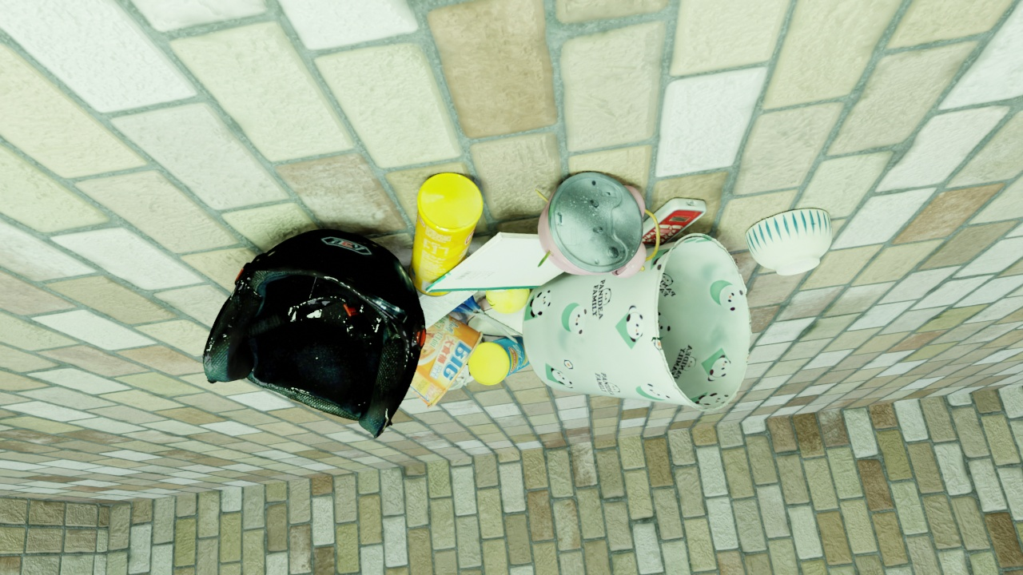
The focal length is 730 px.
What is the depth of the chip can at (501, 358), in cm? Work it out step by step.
Opposite edges: (468, 369), (525, 353)
Physical size across the line of sight ≈ 10.5 cm
Size in pixels = sqrt((525 - 468)^2 + (369 - 353)^2) = 59 px
Distance from the camera = focal length * physical size / size in pixels = 730 * 10.5 / 59 = 129.9 cm
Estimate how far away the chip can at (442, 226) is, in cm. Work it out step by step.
Opposite edges: (451, 172), (440, 295)
Physical size across the line of sight ≈ 14.9 cm
Size in pixels = sqrt((451 - 440)^2 + (295 - 172)^2) = 123 px
Distance from the camera = focal length * physical size / size in pixels = 730 * 14.9 / 123 = 88.4 cm
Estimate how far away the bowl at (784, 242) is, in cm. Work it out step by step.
Opposite edges: (745, 239), (832, 239)
Physical size across the line of sight ≈ 12.3 cm
Size in pixels = 832 - 745 = 87 px
Distance from the camera = focal length * physical size / size in pixels = 730 * 12.3 / 87 = 103.2 cm
